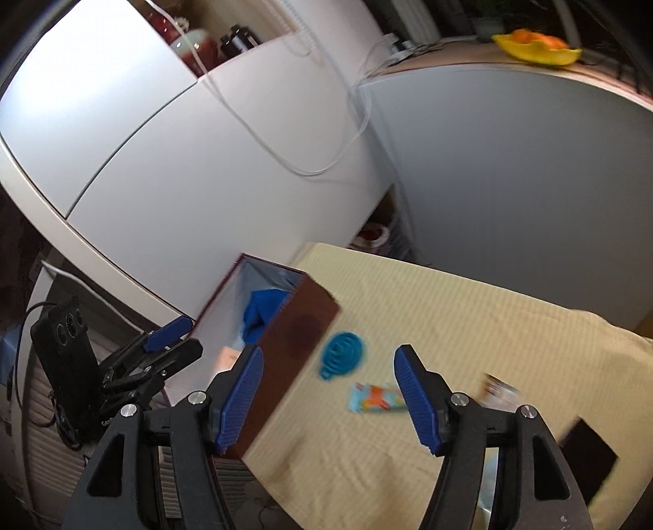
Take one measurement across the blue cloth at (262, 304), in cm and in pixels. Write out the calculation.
Physical span ≈ 9.3 cm
Edge pixels: (242, 333), (275, 288)
Apparent span = √((275 − 242)² + (333 − 288)²) = 56 px
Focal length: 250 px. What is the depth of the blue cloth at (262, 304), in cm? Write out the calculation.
Depth = focal length × physical span / apparent span = 250 × 9.3 / 56 = 41.5 cm
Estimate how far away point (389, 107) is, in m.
0.478
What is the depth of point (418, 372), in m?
0.090
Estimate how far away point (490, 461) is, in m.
0.160
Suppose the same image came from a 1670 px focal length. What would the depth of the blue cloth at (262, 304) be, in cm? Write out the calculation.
Depth = focal length × physical span / apparent span = 1670 × 9.3 / 56 = 277.3 cm
